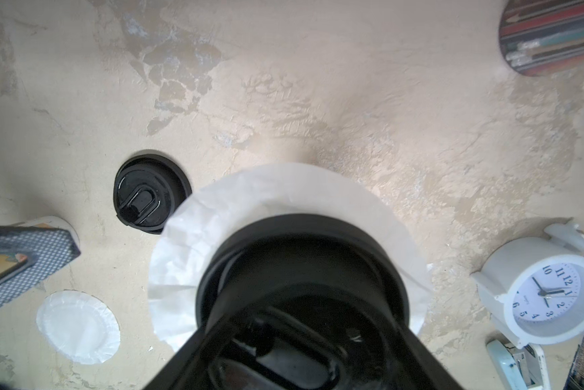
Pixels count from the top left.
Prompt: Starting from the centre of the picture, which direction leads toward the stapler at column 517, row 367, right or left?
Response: right

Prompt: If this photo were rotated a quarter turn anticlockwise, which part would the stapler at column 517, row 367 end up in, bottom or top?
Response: top

